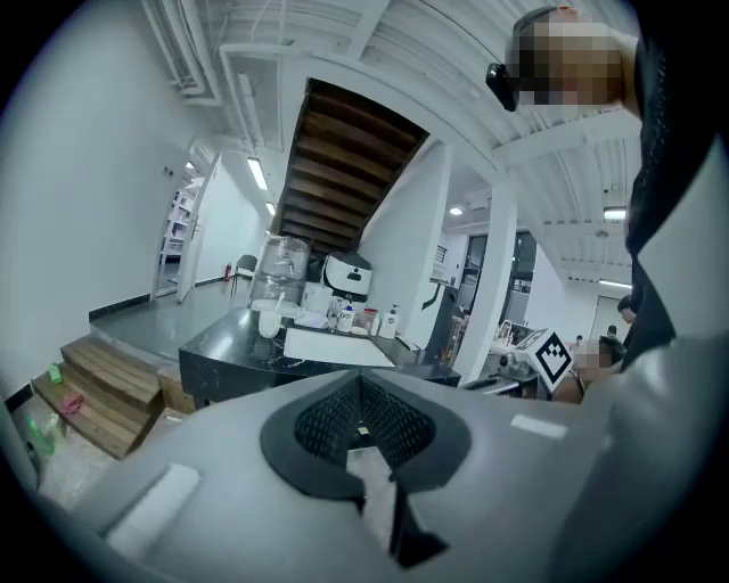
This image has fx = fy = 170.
pixel <340, 150> depth estimate: 5 ft.
camera depth of pixel <478, 186>: 7 ft.
farther-by pixel <352, 248> vs pixel <431, 146>: 5 ft.
depth diff pixel <239, 233> - pixel <465, 347>: 6 ft.
estimated depth of pixel <294, 178>: 6 ft.
